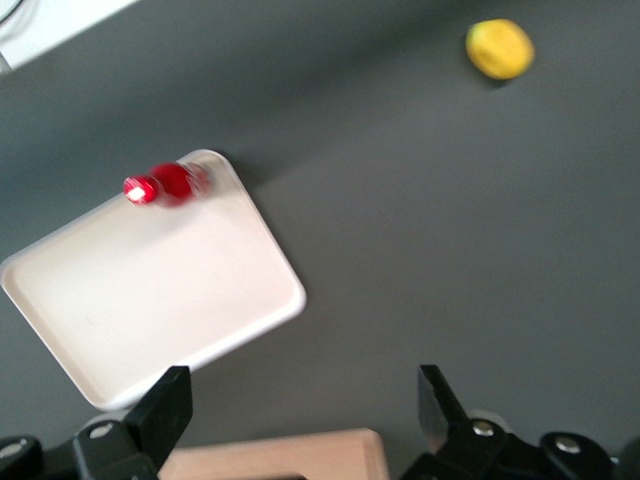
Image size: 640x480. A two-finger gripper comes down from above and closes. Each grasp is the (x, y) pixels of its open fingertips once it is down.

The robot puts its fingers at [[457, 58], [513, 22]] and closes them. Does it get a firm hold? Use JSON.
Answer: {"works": true}

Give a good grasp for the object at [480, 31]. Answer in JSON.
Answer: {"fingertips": [[469, 27], [509, 84]]}

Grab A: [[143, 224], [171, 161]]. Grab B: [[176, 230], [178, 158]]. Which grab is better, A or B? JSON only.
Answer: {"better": "A", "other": "misses"}

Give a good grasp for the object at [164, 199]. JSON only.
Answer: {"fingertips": [[130, 156], [180, 210]]}

